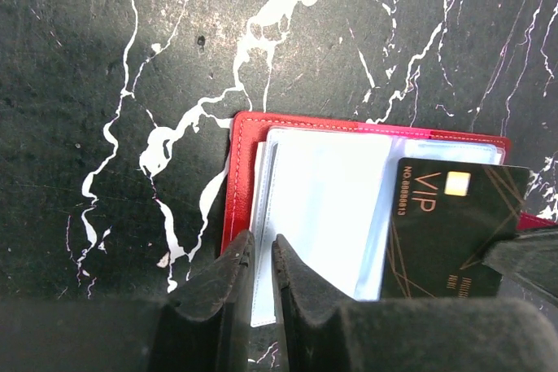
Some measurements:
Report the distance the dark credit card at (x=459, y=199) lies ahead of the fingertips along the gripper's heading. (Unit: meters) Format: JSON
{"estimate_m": 0.017}

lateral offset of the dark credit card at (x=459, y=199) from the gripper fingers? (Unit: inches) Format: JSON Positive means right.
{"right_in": 3.5}

